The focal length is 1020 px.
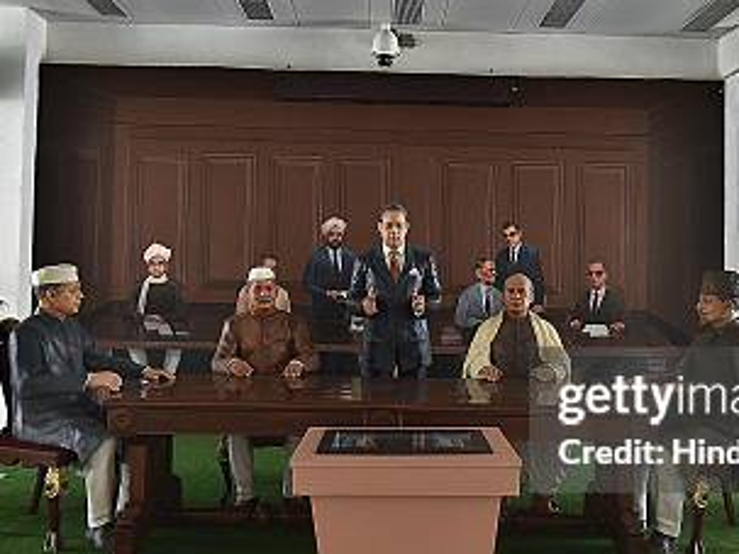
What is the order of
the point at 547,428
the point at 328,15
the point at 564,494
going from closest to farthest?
the point at 547,428 < the point at 564,494 < the point at 328,15

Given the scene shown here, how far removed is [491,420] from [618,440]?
2.24 ft

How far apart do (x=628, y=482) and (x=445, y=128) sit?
201 inches

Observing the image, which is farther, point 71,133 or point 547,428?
point 71,133

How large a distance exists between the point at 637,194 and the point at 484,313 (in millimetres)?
2362

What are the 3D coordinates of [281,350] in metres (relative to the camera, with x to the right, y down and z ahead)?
(-0.47, 0.39, 5.54)

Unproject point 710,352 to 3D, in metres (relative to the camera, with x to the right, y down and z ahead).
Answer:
(1.55, 0.34, 4.59)

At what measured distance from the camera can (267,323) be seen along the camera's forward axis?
558 centimetres

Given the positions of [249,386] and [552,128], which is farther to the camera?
[552,128]

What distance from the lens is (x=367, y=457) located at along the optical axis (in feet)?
10.6

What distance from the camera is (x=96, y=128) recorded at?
9.17 meters

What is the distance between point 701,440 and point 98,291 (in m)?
6.04

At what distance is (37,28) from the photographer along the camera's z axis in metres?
8.71

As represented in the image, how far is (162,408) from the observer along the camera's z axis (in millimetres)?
4358

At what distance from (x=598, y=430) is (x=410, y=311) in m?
1.98

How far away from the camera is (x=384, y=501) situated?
3.23 meters

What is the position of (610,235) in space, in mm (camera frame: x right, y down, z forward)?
(2213, -380, 9276)

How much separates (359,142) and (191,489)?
13.1 feet

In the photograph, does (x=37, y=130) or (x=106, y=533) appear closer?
(x=106, y=533)

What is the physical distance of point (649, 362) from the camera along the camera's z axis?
6.01m

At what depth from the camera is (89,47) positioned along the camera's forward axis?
894cm

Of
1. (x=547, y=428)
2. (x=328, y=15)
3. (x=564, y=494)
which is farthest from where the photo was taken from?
(x=328, y=15)

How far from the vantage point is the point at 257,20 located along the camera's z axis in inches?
348
